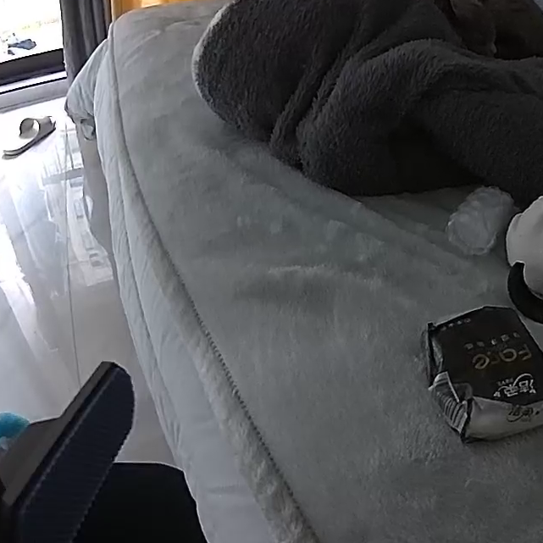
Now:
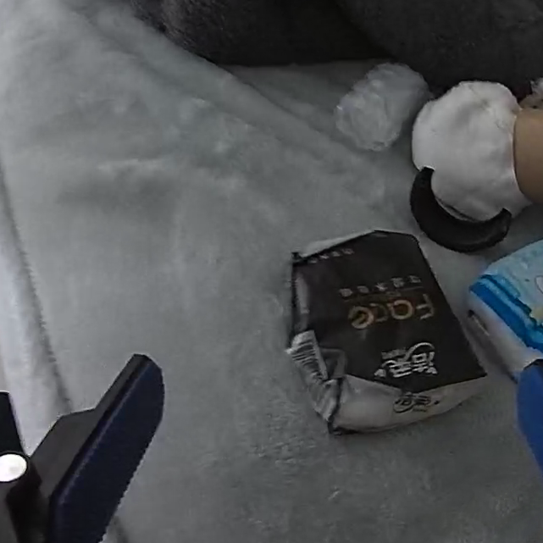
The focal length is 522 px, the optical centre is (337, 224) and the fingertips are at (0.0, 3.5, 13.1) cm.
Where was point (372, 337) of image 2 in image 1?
[489, 373]
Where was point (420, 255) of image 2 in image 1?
[518, 320]
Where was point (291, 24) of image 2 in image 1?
[401, 161]
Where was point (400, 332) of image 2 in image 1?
[508, 369]
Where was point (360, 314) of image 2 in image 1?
[480, 359]
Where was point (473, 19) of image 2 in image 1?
out of view
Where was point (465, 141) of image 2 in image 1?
out of view
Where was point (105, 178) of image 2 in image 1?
[274, 280]
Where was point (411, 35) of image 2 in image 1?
[497, 163]
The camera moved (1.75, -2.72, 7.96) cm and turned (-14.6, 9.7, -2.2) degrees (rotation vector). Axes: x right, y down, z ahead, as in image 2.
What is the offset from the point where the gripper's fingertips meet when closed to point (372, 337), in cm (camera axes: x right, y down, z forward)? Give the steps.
Same point in image 1: (489, 373)
Lens distortion: too large to triangulate
Estimated depth ≈ 17.2 cm
Right of the camera = (x − centre x) × depth ÷ focal length = (372 − 337) × 17.2 ÷ 522 = 1.2 cm
Down from the camera = (y − centre y) × depth ÷ focal length = (337 − 224) × 17.2 ÷ 522 = 3.7 cm
From the fingertips = (right, down, depth) − fingertips = (1.2, 3.7, 17.2) − (0.0, 3.5, 13.1) = (1.2, 0.2, 4.1) cm
Would the fingertips close on that exact spot? no
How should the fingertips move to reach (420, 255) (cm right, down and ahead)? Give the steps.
Same point in image 1: (518, 320)
Lens distortion: too large to triangulate
Estimated depth ≈ 20.1 cm
Right of the camera = (x − centre x) × depth ÷ focal length = (420 − 337) × 20.1 ÷ 522 = 3.2 cm
Down from the camera = (y − centre y) × depth ÷ focal length = (255 − 224) × 20.1 ÷ 522 = 1.2 cm
From the fingertips = (right, down, depth) − fingertips = (3.2, 1.2, 20.1) − (0.0, 3.5, 13.1) = (3.2, -2.3, 7.0) cm
Would the fingertips close on that exact spot? no
